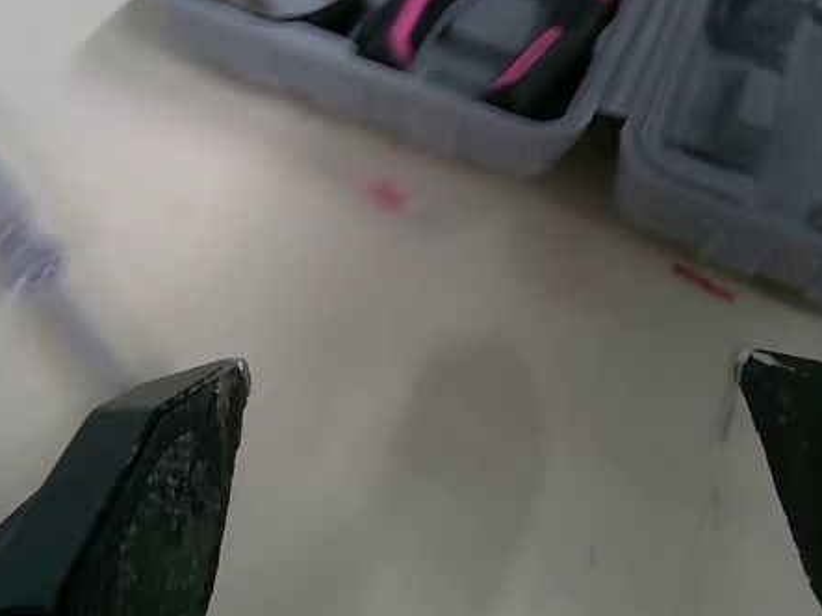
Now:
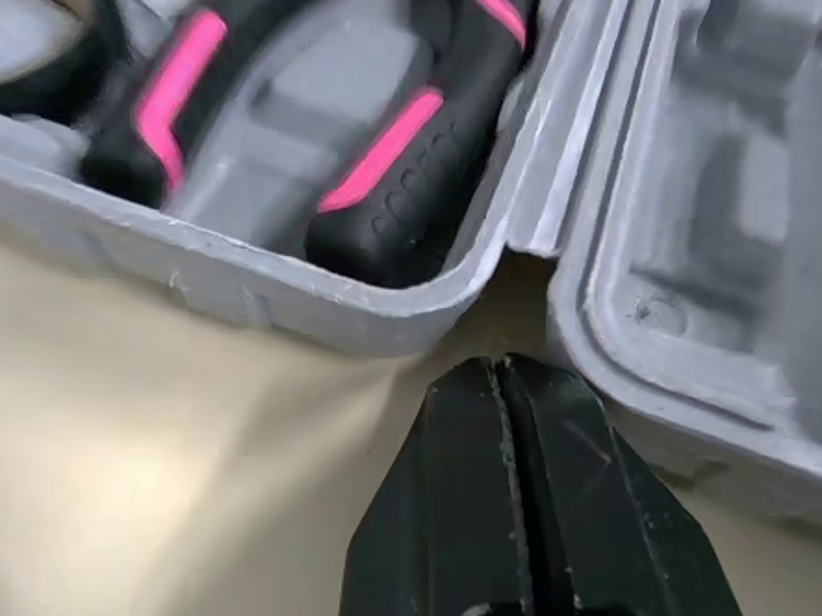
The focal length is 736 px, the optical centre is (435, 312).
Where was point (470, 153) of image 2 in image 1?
[576, 65]
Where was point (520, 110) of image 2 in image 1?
[606, 44]
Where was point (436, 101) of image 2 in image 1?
[559, 31]
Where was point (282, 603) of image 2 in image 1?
[466, 289]
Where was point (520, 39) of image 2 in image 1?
[608, 4]
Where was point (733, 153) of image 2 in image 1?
[742, 77]
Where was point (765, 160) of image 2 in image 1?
[761, 80]
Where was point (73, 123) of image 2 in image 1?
[347, 36]
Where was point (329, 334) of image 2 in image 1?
[491, 159]
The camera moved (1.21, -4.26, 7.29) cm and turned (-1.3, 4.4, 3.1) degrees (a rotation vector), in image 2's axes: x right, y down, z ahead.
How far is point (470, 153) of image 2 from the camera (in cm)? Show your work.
Match in image 1: (576, 65)
Lens distortion: small
Corrected for the turn = (576, 65) rotated by (1.3, -4.4, -3.1) degrees = (505, 43)
Disparity in y = 43 - 153 = -110 px
Pixels from centre = 43 - 312 = -269 px
Depth = (focal length · move down - pixels from centre · move ahead) / disparity = (736 · (-4.26) - (-269) · 7.29) / (-110) = (-3135.36 - (-1961.01)) / (-110) = -1174.35 / (-110) = 10.7 cm
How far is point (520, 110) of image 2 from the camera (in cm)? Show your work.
Match in image 1: (606, 44)
Lens distortion: small
Corrected for the turn = (606, 44) rotated by (1.3, -4.4, -3.1) degrees = (534, 22)
Disparity in y = 22 - 110 = -88 px
Pixels from centre = 22 - 312 = -290 px
Depth = (focal length · move down - pixels from centre · move ahead) / disparity = (736 · (-4.26) - (-290) · 7.29) / (-88) = (-3135.36 - (-2114.1)) / (-88) = -1021.26 / (-88) = 11.6 cm
